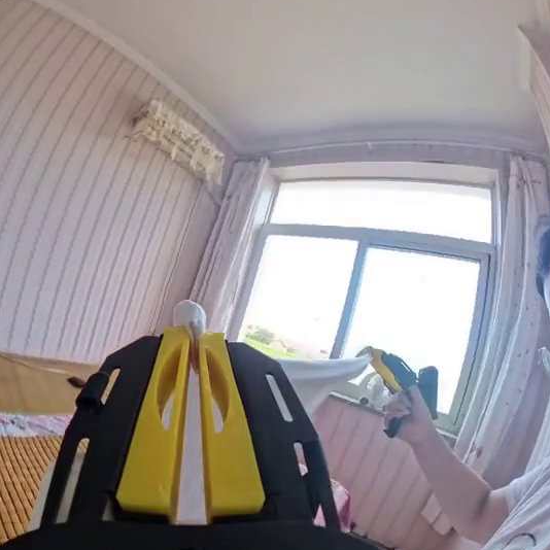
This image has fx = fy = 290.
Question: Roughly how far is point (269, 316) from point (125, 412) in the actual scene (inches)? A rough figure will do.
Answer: 108

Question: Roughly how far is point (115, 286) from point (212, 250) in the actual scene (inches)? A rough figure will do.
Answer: 45

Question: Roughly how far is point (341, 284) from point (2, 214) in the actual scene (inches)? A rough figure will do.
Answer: 109

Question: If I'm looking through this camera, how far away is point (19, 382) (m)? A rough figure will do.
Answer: 1.06

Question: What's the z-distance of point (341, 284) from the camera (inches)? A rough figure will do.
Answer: 104

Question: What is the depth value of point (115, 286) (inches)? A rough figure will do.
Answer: 87

